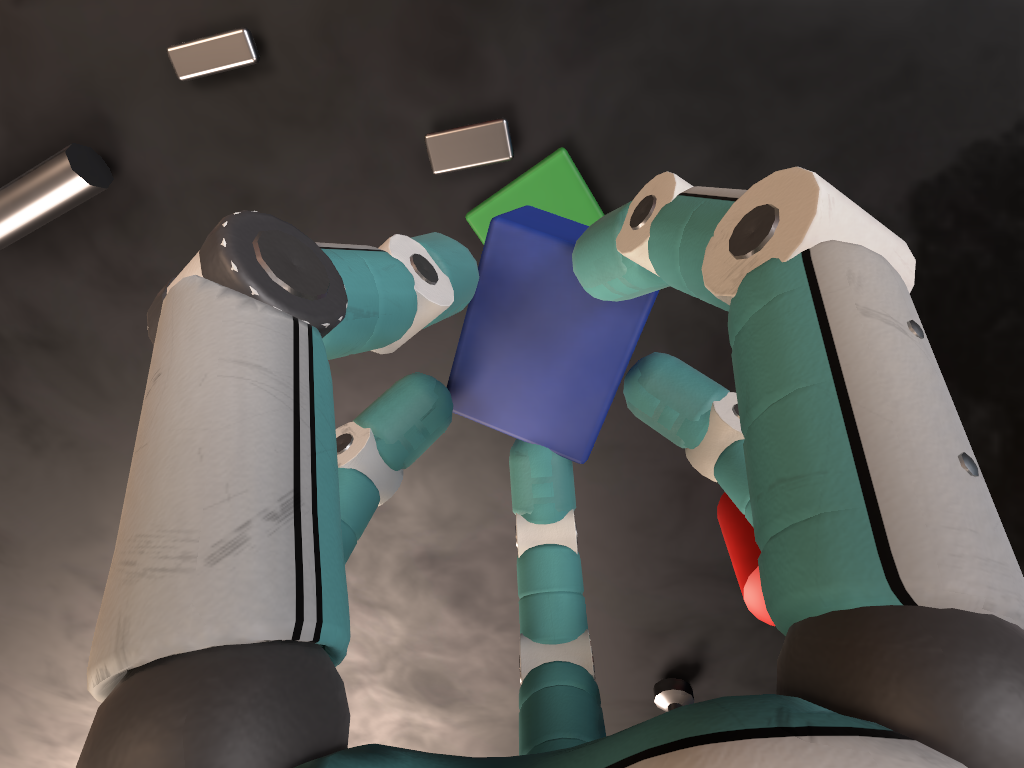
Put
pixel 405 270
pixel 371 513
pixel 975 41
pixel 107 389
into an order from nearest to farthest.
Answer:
pixel 405 270 → pixel 371 513 → pixel 975 41 → pixel 107 389

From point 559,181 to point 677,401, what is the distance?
5.05 inches

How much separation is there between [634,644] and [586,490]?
0.436 feet

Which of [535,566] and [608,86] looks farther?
[608,86]

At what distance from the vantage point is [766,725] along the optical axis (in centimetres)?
3.4

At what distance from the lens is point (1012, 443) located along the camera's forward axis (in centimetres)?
27.1

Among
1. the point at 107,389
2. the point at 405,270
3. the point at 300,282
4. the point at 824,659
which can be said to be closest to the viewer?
the point at 824,659

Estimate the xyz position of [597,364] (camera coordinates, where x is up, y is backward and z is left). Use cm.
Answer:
(0.5, -14.1, -2.2)

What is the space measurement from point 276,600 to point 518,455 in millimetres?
114

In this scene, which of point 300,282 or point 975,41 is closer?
point 300,282

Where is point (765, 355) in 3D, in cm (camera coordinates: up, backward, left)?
(0.3, -5.8, -2.6)

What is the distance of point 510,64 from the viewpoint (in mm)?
213

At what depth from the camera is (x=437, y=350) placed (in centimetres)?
27.6

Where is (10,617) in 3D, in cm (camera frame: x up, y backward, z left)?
(-17.5, -42.0, 37.6)

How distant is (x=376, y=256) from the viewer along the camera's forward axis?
0.09m

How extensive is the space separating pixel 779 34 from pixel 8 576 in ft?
1.83

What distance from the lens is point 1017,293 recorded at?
0.776 feet

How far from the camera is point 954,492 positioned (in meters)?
0.04

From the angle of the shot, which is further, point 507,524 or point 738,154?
point 507,524

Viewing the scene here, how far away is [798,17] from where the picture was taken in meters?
0.20

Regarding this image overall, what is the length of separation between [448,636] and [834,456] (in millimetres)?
380

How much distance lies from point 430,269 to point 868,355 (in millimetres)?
73

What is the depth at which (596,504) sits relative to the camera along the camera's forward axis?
12.35 inches
